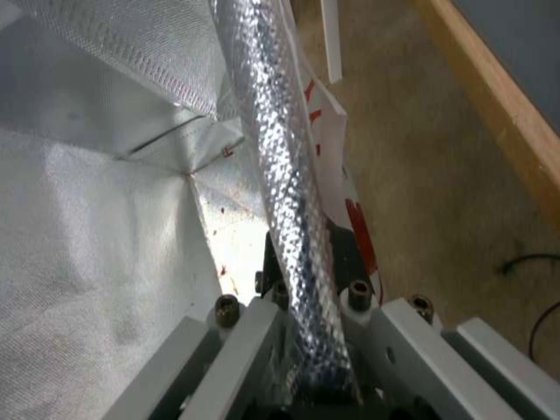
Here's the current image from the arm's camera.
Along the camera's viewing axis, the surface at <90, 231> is 8.6 in out.
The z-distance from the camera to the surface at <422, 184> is 34.9 in.
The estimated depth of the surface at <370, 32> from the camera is 44.8 in.
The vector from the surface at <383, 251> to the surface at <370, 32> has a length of 27.2 in.
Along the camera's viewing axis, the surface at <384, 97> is 40.4 in out.
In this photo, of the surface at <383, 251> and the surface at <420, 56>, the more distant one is the surface at <420, 56>.
